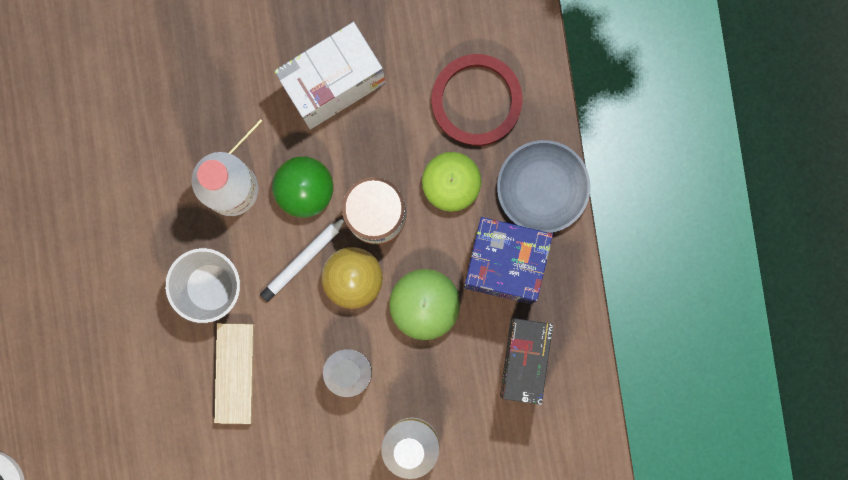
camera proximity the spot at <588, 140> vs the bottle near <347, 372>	The bottle near <347, 372>.
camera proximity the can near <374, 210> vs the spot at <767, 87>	The can near <374, 210>.
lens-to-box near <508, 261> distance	2.64 m.
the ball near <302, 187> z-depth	2.78 m.
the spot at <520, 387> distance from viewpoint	2.67 m.
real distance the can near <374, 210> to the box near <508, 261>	0.17 m.
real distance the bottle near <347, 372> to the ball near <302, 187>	0.21 m.
